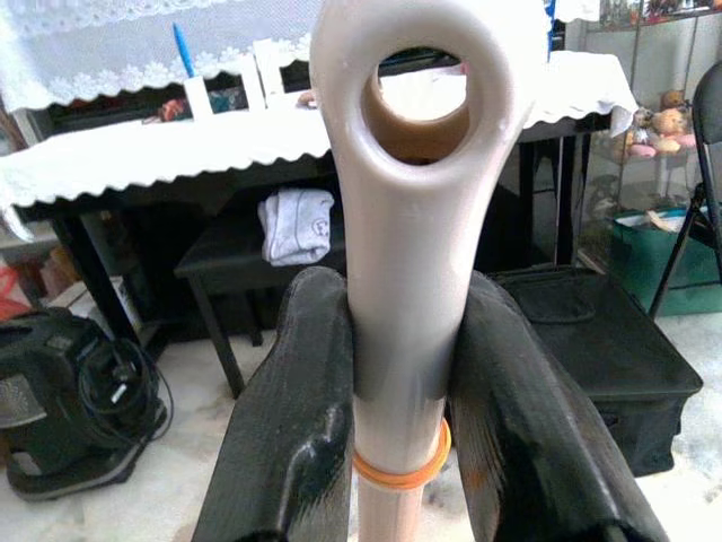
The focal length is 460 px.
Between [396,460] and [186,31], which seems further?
[186,31]

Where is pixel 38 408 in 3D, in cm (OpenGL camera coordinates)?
(-74.2, -31.4, -100.7)

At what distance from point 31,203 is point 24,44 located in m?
0.469

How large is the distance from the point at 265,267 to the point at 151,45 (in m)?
0.698

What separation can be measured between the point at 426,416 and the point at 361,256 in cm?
4.0

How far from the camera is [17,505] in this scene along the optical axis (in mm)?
1092

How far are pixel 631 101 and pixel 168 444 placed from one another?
55.28 inches

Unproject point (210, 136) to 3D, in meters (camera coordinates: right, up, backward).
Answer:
(-0.361, 0.304, -1.031)

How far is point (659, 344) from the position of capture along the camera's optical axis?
36.81 inches

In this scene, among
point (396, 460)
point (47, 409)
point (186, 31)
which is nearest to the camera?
point (396, 460)

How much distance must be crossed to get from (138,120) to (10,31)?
1.210 feet

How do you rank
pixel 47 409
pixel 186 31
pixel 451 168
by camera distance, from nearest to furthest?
pixel 451 168, pixel 47 409, pixel 186 31

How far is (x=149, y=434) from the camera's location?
1140 mm

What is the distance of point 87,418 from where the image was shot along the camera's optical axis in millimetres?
1023

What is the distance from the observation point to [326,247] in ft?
3.396

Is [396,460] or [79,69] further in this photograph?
[79,69]

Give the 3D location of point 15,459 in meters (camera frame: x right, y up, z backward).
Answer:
(-0.833, -0.449, -1.055)

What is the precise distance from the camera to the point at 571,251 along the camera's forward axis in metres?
1.309

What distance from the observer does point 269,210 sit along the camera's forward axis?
3.635 ft

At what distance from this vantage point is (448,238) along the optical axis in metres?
0.066

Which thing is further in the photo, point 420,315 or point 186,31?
point 186,31

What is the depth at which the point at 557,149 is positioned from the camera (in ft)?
4.059

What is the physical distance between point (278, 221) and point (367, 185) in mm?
1039
